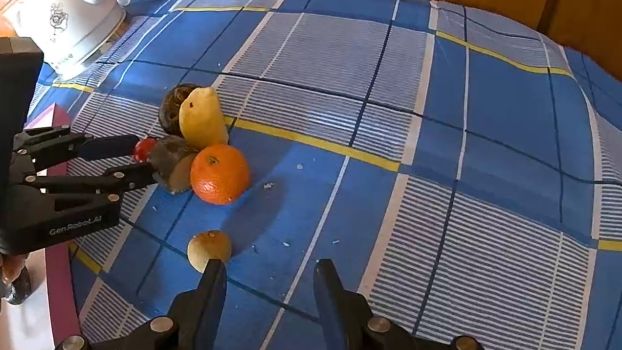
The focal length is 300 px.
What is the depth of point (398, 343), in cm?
6.9
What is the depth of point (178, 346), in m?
0.068
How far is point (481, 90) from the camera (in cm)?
19.2
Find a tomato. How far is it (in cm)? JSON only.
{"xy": [146, 144], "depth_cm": 21.9}
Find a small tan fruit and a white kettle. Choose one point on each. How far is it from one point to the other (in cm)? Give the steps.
Small tan fruit: pixel (214, 243), depth ≈ 17.2 cm
White kettle: pixel (68, 11), depth ≈ 28.2 cm
Gap in the image plane ≈ 35.4 cm
Depth gap = 28.2 − 17.2 = 11.0 cm
Total distance = √(gap in the image plane² + depth gap²) = √(35.4² + 11.0²) = 37.1 cm
